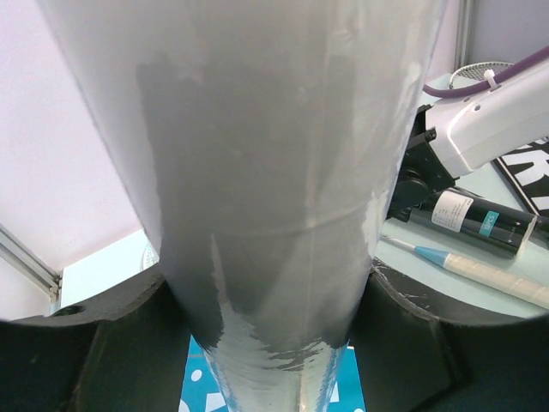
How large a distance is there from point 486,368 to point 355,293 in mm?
46

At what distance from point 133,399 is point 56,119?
660 mm

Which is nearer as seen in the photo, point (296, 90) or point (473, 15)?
point (296, 90)

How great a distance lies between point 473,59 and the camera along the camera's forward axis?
922 millimetres

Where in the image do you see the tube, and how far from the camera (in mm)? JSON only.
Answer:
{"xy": [275, 172], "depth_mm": 59}

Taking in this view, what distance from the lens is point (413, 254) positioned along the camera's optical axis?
52.4 cm

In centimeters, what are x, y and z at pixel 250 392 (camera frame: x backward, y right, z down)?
(-12.5, -1.0, 6.9)

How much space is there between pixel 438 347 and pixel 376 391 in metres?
0.049

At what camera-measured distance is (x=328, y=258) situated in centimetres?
7.8

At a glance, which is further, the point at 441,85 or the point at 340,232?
the point at 441,85

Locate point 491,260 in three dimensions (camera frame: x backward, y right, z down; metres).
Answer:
(-0.482, 0.310, 0.075)

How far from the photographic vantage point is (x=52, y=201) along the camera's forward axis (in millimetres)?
657

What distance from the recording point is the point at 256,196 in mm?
62

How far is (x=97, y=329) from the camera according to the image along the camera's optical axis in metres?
0.061

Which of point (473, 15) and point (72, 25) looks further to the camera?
point (473, 15)

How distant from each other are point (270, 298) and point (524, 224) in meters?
0.489

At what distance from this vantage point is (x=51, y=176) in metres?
0.633

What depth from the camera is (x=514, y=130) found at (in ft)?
0.861
